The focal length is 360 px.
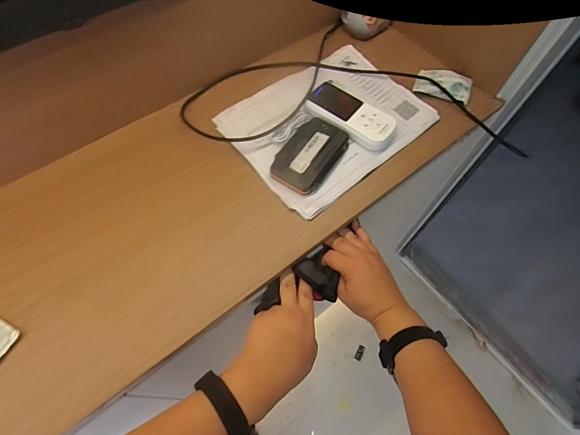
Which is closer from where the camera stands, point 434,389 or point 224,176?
point 434,389

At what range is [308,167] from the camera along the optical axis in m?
0.512

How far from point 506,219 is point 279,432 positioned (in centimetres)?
134.9

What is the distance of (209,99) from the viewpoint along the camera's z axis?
1.940 ft

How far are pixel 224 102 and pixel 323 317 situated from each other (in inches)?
41.62

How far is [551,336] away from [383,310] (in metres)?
1.485

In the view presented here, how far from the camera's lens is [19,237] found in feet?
1.528

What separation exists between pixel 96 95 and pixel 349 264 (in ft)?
1.363

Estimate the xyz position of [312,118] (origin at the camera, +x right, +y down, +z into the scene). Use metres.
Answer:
(0.036, -0.154, 0.557)

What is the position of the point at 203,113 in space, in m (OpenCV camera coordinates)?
(-0.139, -0.166, 0.574)

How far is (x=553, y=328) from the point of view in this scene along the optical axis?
1517 millimetres

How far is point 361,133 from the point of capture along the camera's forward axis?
54.4 centimetres

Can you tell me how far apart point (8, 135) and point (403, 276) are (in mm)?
1449

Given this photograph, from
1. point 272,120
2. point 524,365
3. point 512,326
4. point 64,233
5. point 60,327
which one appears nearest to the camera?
point 60,327

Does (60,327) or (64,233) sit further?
(64,233)

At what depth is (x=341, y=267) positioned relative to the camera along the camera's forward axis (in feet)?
1.604

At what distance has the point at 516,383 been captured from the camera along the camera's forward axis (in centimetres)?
136.6

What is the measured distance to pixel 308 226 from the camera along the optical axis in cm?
48.5

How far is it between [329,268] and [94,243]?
0.315 m

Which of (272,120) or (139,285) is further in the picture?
(272,120)

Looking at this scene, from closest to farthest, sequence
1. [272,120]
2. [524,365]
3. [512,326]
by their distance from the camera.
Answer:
1. [272,120]
2. [524,365]
3. [512,326]

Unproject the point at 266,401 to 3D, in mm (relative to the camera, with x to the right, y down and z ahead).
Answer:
(-24, 189, 368)

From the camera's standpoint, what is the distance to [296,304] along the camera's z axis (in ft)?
1.476
